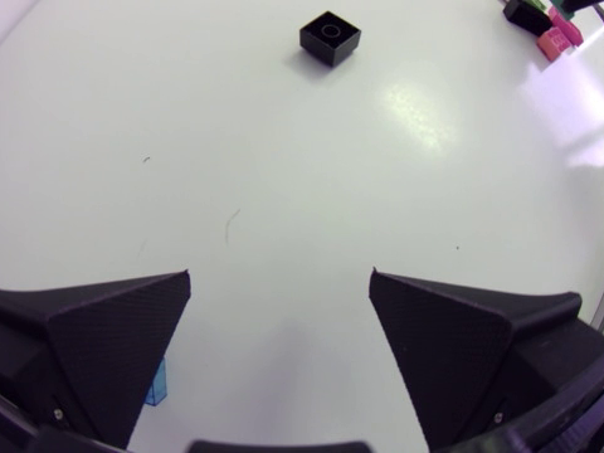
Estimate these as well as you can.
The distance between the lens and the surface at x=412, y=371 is 8.0 cm.
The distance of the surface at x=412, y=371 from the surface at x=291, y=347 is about 9.6 cm.
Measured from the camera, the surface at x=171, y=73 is 18.1 cm away.
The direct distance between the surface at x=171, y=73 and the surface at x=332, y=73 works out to 12.3 cm.
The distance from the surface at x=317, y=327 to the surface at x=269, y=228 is 6.6 cm.
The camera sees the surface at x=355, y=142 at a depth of 17.6 cm.
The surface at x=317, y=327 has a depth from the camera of 16.4 cm.
